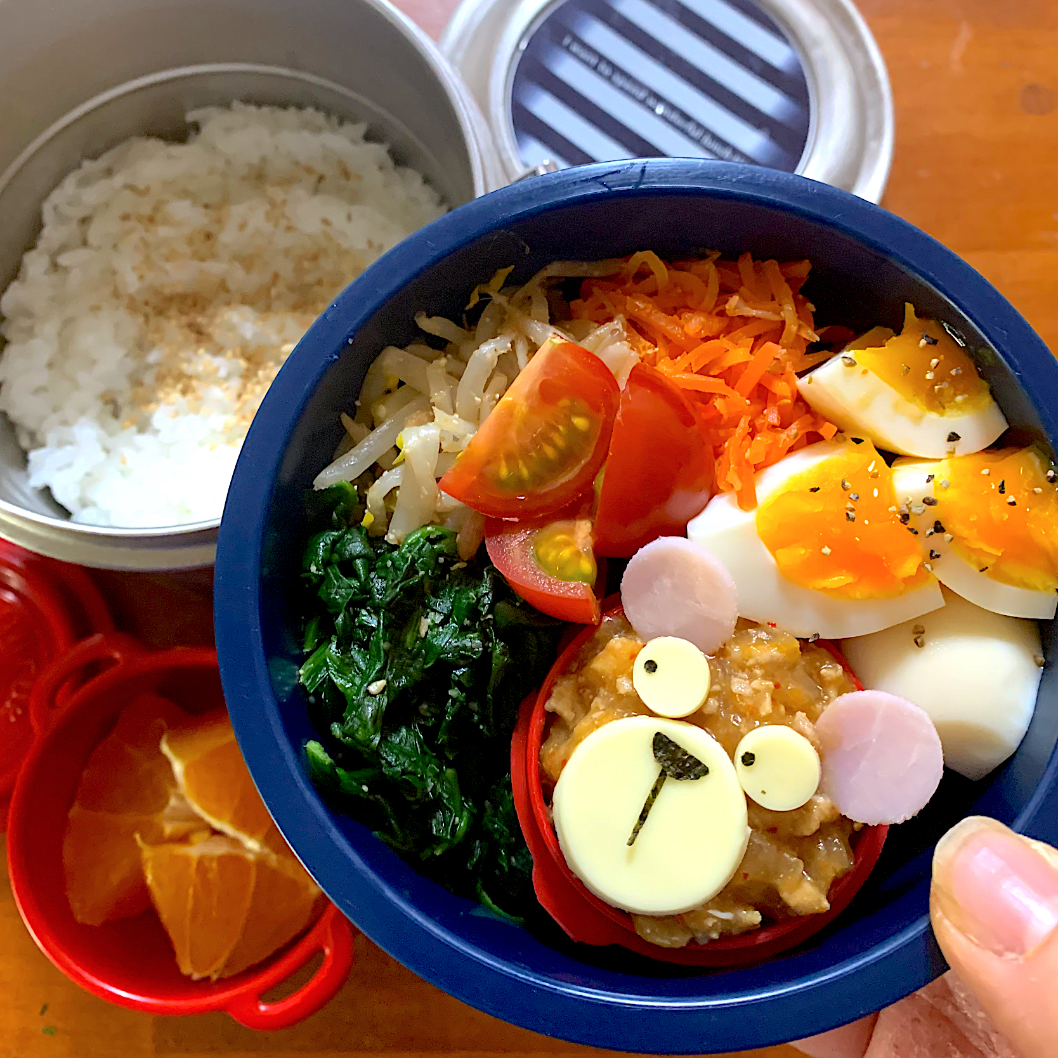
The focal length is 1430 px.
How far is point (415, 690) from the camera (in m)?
0.217
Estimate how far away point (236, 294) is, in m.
0.279
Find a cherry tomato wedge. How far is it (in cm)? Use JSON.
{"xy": [652, 468], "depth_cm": 20.8}
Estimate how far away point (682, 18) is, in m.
0.284
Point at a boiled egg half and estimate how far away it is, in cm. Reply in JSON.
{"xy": [820, 546], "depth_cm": 20.5}
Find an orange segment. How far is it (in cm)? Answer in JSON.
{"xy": [122, 815], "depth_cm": 26.0}
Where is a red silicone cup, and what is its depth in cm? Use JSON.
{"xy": [613, 920], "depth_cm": 20.5}
